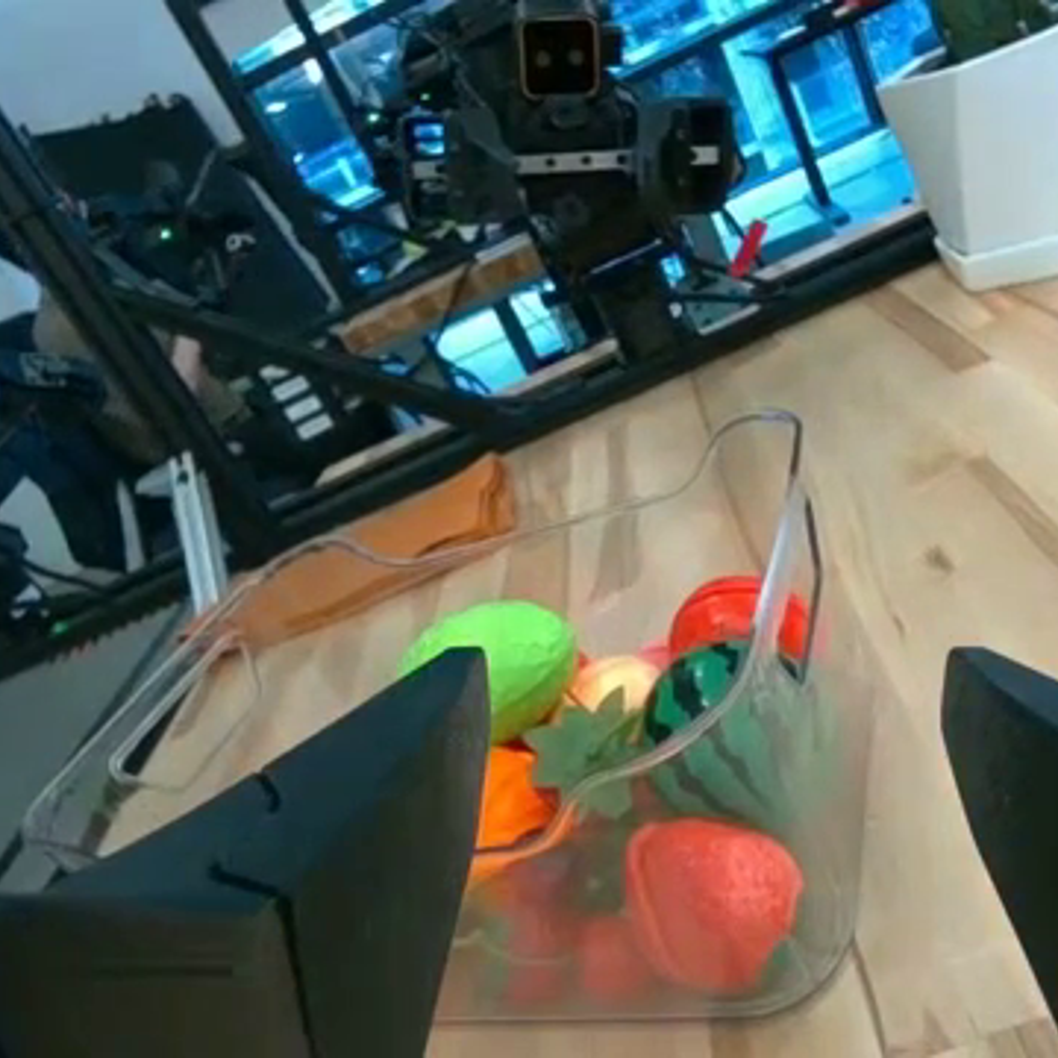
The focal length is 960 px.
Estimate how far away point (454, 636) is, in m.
0.322
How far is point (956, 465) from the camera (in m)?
0.459
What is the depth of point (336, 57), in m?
2.606
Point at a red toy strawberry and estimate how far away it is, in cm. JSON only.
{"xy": [718, 883], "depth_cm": 25.5}
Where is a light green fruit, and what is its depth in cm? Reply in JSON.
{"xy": [521, 633], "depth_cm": 32.5}
